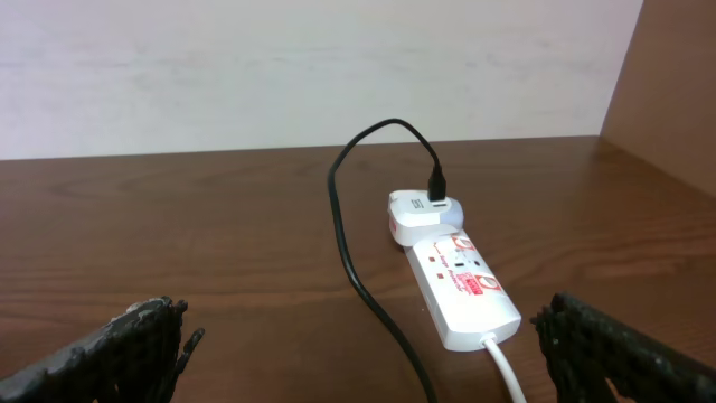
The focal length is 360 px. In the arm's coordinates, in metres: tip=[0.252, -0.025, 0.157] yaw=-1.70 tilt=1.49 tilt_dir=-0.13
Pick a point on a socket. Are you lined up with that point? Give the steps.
Socket: pixel (459, 279)
Where the gripper would land if lowered straight down: below the picture
Gap right in the picture ~ 0.084 m
Gap up in the picture ~ 0.167 m
Picture right, in the arm's axes = (cos(yaw), sin(yaw)) = (cos(-1.70), sin(-1.70)) = (-0.129, -0.992)
Picture up, in the arm's axes = (-sin(yaw), cos(yaw)) = (0.992, -0.129)
Move = gap right * picture right + gap up * picture up = 0.084 * (-0.129, -0.992) + 0.167 * (0.992, -0.129) = (0.155, -0.105) m
Target = tip + move = (0.252, -0.025) + (0.155, -0.105) = (0.407, -0.130) m
Length of the move = sqrt(0.155**2 + (-0.105)**2) = 0.187 m
Lined up (within 0.02 m)? 0.187 >= 0.02, so no
